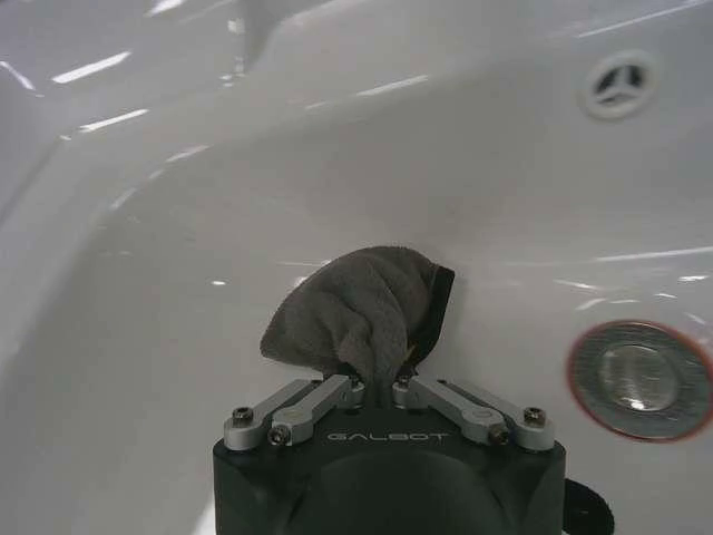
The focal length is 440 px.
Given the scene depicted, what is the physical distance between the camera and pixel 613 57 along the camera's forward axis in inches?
6.95

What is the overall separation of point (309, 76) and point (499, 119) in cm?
10.6

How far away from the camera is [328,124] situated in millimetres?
230

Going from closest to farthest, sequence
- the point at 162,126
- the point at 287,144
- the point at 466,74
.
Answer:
the point at 466,74, the point at 287,144, the point at 162,126

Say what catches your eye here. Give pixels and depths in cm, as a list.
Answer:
- towel (358, 313): 20.0 cm
- red-ringed drain (638, 379): 21.4 cm

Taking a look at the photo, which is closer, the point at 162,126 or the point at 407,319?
the point at 407,319

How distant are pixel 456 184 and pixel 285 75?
115 millimetres

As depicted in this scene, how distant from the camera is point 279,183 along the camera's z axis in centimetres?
25.9

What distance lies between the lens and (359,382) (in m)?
0.171

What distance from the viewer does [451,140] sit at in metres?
0.216

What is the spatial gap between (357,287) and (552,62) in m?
0.129

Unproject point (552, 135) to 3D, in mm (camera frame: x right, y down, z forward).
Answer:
(93, -62, 199)

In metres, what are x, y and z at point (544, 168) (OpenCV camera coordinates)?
(0.095, -0.050, 0.211)

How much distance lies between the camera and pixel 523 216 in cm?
23.3

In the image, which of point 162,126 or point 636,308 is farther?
point 162,126

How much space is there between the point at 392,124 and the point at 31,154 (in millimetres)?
270

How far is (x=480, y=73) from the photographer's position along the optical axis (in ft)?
0.645

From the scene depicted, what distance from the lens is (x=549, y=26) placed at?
7.40 inches
